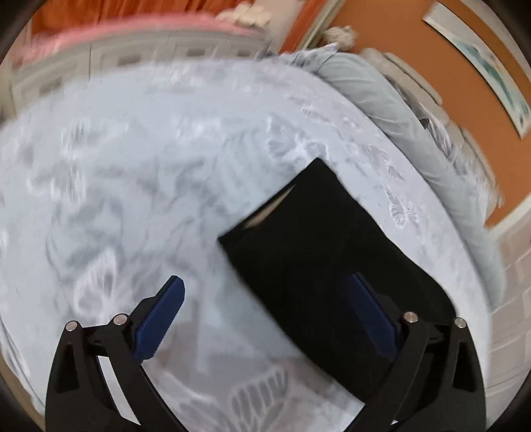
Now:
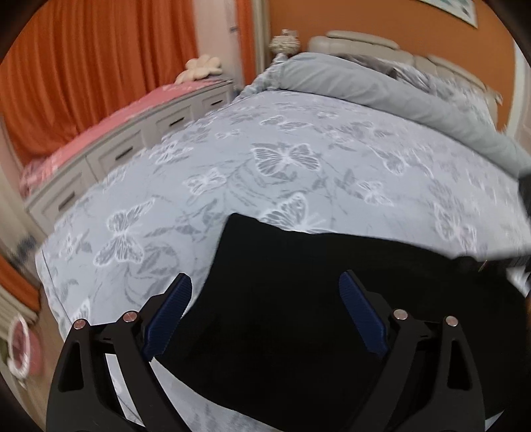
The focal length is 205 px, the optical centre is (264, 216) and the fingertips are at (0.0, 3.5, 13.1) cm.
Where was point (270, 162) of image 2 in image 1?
[282, 146]
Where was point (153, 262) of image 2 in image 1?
[92, 215]
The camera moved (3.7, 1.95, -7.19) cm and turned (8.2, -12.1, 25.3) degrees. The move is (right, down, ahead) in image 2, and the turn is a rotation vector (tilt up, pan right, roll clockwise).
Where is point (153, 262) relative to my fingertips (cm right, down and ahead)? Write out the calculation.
Match in image 1: (92, 215)
Lens distortion: too large to triangulate
Estimated depth: about 22.3 cm
Right of the camera: about -13.7 cm
Down from the camera: about 5.7 cm
From the fingertips = (right, down, depth) - fingertips = (-13.7, 5.7, 22.3) - (0.0, 3.5, 13.1) = (-13.7, 2.2, 9.2) cm
Would the fingertips close on that exact spot? no
